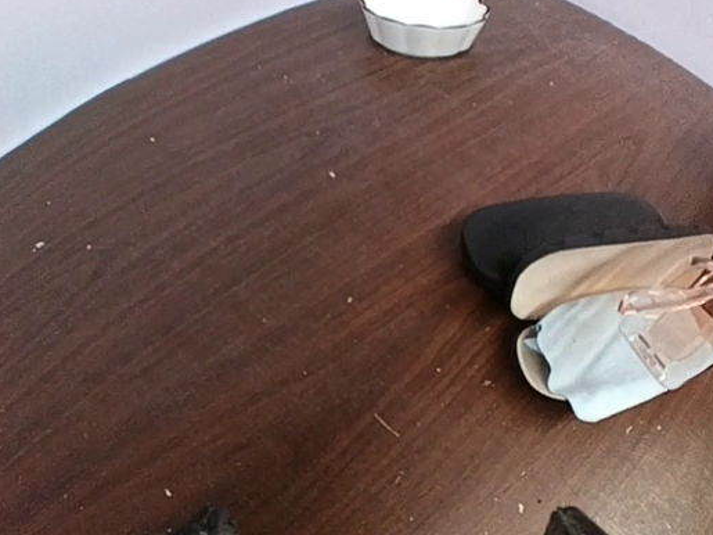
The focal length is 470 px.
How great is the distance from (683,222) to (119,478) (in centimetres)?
46.0

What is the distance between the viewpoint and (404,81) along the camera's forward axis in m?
0.432

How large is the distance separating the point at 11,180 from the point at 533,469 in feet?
1.683

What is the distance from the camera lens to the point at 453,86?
0.427 meters

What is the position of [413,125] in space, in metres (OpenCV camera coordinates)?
(0.048, -0.123, 0.391)

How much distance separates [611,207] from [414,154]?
6.28 inches

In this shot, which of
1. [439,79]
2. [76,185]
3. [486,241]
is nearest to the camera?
[486,241]

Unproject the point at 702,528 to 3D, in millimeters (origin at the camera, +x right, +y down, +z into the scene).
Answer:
(209, 156, 196)

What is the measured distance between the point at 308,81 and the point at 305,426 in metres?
0.329

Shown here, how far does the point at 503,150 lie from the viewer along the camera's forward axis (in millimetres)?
374

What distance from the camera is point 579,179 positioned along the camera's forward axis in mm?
355

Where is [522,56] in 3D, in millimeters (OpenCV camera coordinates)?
(183, -241, 468)

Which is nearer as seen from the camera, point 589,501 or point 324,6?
point 589,501

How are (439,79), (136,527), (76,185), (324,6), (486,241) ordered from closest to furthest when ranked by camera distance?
(136,527)
(486,241)
(76,185)
(439,79)
(324,6)

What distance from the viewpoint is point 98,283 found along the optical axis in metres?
0.306

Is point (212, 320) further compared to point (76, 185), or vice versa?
point (76, 185)

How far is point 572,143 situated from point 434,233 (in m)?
0.177

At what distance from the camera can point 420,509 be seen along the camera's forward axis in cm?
22.1

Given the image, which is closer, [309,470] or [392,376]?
[309,470]

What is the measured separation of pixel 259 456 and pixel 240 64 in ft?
1.299

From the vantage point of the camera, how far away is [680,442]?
0.229m

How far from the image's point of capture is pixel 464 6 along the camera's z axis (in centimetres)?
47.4

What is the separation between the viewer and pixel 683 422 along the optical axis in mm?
237
